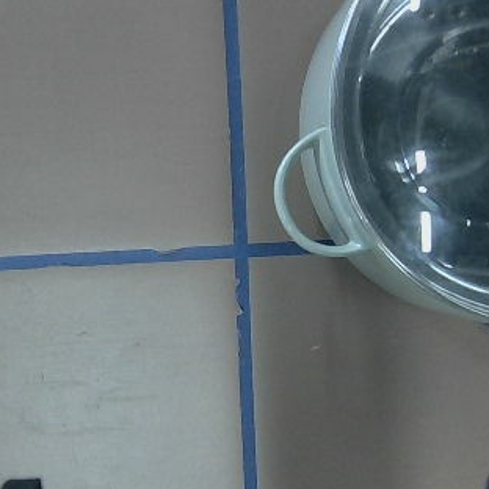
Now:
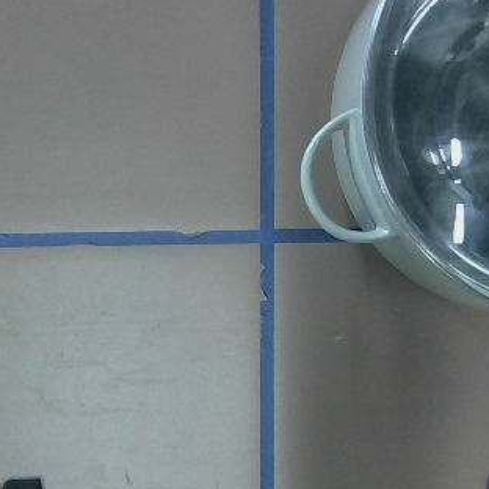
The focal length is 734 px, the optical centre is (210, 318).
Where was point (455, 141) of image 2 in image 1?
[419, 153]
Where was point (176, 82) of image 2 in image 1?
[145, 103]
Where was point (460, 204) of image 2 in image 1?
[425, 213]
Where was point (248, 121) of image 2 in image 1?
[217, 139]
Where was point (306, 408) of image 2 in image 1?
[286, 418]
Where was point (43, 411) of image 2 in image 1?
[24, 433]
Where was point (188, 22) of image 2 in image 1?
[155, 44]
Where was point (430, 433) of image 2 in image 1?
[407, 437]
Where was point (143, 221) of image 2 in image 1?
[118, 241]
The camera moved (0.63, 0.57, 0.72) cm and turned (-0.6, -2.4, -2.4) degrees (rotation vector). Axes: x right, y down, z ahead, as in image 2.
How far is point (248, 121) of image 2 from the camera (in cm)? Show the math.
In image 1: (217, 139)
Lens distortion: small
Corrected for the turn = (217, 139) rotated by (0.6, 2.4, 2.4) degrees = (256, 132)
Disparity in y = 132 − 121 = 11 px
Pixels from centre = 132 − 318 = -186 px
Depth = (focal length × move down − pixels from centre × move ahead) ÷ disparity = (734 × 0.57 − (-186) × 0.72) ÷ 11 = (418.38 − (-133.92)) ÷ 11 = 552.3 ÷ 11 = 50.2 cm
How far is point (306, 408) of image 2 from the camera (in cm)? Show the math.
In image 1: (286, 418)
Lens distortion: small
Corrected for the turn = (286, 418) rotated by (0.6, 2.4, 2.4) degrees = (313, 414)
Disparity in x = 313 − 306 = 7 px, too small to triangulate
Depth ≈ 53.4 cm
